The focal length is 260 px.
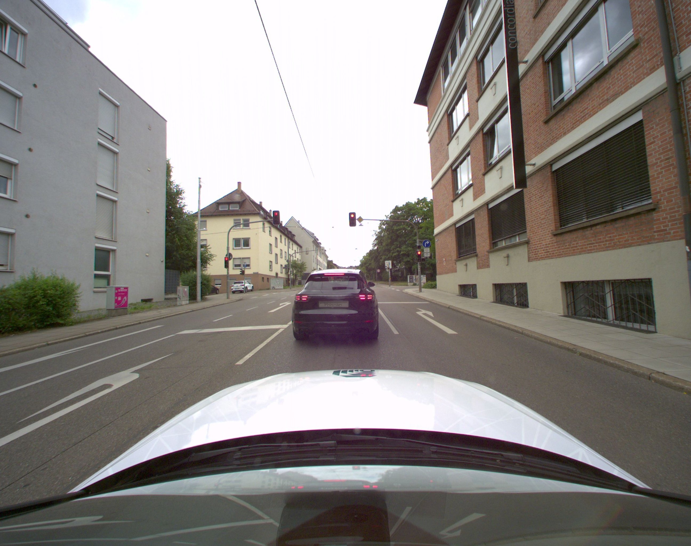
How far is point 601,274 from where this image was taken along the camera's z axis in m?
6.69

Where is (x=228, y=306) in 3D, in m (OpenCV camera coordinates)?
(-7.28, 2.03, 15.39)

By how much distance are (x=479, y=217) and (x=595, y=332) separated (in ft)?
27.4

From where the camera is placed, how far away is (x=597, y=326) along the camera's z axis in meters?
6.23

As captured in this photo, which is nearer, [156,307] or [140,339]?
[140,339]

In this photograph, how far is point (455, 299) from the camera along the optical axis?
43.9 feet

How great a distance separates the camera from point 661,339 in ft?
16.5

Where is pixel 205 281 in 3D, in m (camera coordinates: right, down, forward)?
(-10.15, 0.68, 18.11)

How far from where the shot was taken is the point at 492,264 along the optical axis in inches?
466

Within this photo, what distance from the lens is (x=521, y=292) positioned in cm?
1006

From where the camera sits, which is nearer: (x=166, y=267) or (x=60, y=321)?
(x=60, y=321)

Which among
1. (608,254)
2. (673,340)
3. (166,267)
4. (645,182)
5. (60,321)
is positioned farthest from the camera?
(166,267)

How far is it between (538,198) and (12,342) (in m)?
16.5

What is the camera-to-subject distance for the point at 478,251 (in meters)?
13.2

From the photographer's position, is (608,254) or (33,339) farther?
(33,339)

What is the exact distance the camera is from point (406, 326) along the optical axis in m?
7.47

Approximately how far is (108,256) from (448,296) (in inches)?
748

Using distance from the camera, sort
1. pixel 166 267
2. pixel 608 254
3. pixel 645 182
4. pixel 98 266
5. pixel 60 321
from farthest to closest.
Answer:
1. pixel 166 267
2. pixel 98 266
3. pixel 60 321
4. pixel 608 254
5. pixel 645 182

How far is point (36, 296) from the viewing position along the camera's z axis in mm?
8398

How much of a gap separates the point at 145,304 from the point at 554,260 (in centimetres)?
2048

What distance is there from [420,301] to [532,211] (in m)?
6.72

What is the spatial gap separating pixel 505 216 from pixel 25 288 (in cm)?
1765

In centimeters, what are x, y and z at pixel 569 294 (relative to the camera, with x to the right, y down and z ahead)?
(674, 71, 795)
